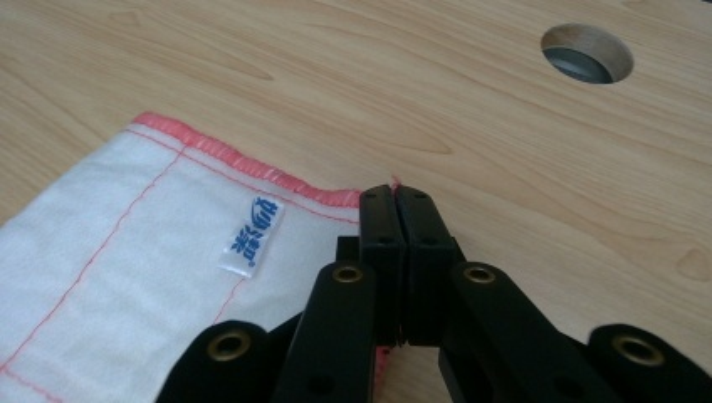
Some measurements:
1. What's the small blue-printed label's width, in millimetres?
12
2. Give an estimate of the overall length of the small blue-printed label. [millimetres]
32
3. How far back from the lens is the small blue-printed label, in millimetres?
140
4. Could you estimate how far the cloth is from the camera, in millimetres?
134
